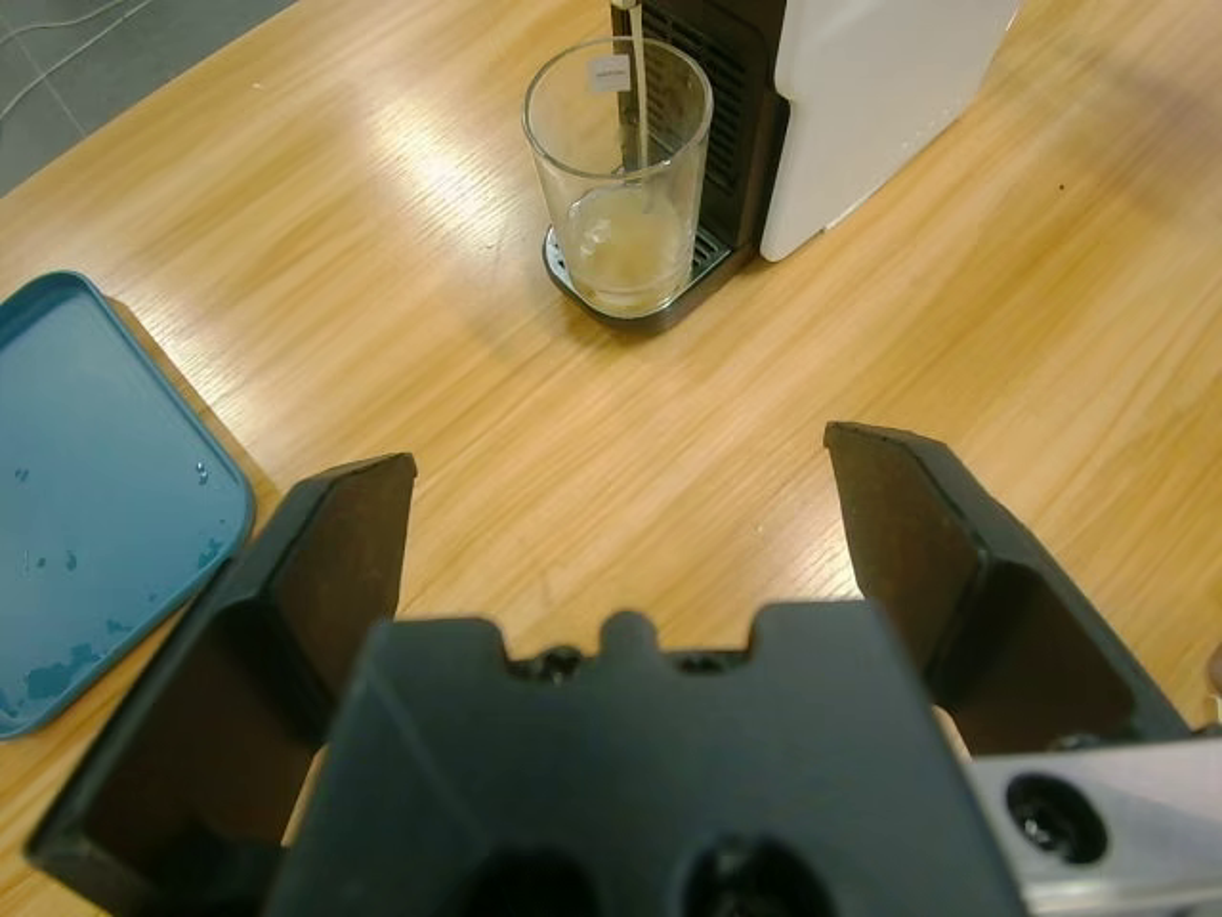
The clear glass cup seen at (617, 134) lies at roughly 260 mm from the camera.
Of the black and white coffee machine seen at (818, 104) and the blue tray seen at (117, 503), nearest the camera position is the black and white coffee machine.
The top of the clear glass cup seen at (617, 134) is 106 mm above the tabletop.
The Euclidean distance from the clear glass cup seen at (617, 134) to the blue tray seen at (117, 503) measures 310 mm.
